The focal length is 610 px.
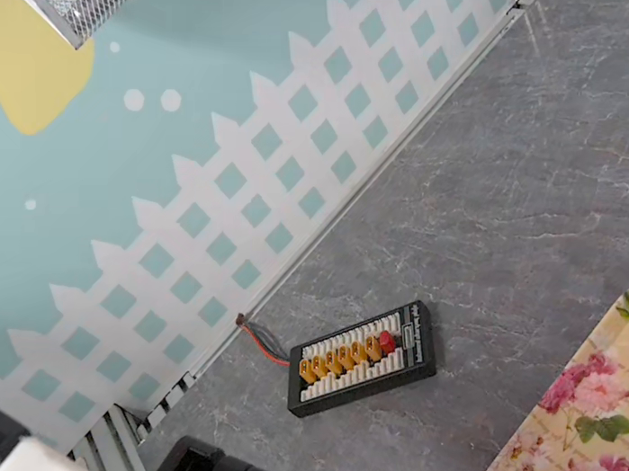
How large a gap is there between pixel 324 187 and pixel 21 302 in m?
0.37

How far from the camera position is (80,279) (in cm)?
66.8

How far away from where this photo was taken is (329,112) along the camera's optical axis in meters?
0.77

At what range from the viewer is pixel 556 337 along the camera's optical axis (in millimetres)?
462

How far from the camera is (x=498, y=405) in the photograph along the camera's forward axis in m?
0.45

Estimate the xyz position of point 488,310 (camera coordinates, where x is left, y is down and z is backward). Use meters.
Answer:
(-0.152, 0.062, -0.515)

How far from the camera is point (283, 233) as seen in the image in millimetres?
781

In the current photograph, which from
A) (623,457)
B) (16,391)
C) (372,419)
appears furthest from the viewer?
(16,391)

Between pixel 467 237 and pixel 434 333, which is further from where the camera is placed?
pixel 467 237

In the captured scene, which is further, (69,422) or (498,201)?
(69,422)

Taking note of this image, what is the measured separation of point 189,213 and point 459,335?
346mm

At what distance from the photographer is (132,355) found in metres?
0.72

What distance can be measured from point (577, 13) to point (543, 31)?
0.04 m

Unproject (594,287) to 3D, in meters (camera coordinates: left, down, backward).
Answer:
(-0.226, 0.039, -0.472)

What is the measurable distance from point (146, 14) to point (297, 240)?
29.8 centimetres

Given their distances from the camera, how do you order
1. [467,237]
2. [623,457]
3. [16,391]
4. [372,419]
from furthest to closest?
1. [16,391]
2. [467,237]
3. [372,419]
4. [623,457]

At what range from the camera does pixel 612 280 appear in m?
0.47

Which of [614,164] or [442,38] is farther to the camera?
[442,38]

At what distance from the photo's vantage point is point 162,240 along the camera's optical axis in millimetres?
702

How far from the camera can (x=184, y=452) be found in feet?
0.58

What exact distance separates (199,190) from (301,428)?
0.29m

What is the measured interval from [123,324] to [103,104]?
8.93 inches

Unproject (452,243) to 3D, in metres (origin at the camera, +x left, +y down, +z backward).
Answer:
(-0.136, 0.009, -0.587)
